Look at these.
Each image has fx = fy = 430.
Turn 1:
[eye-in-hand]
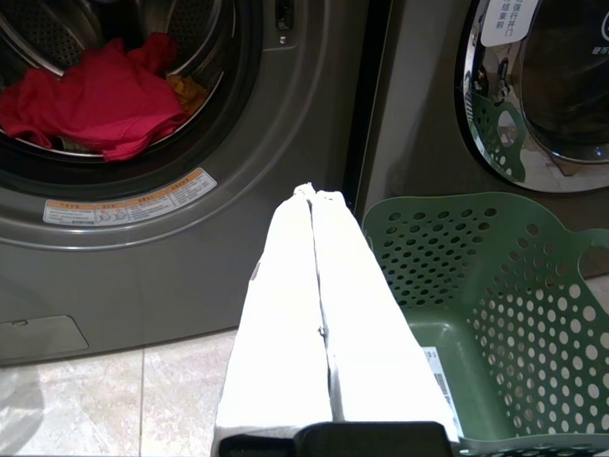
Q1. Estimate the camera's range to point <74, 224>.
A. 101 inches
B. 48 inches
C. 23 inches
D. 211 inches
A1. C.

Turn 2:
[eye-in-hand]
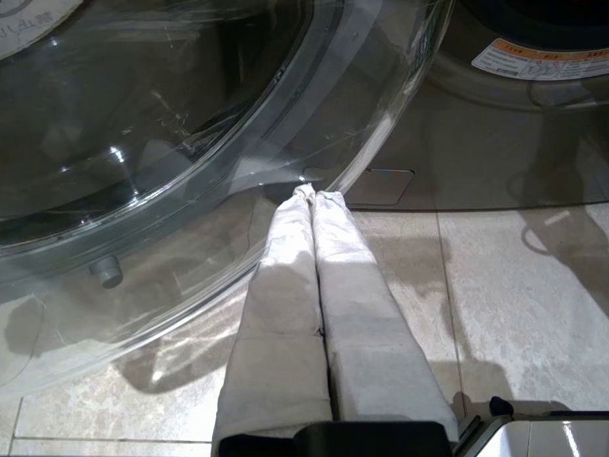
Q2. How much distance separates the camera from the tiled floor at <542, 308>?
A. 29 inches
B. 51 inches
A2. A.

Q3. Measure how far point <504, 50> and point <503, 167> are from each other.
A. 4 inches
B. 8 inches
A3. B.

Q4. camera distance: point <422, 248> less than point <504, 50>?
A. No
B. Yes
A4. A.

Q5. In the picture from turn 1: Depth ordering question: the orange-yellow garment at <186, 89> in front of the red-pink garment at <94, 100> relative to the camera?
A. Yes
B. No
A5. B.

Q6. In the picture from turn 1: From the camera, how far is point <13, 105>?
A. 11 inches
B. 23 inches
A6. B.

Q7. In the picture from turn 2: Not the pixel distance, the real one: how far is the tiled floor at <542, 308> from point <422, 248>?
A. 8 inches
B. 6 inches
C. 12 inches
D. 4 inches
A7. A.

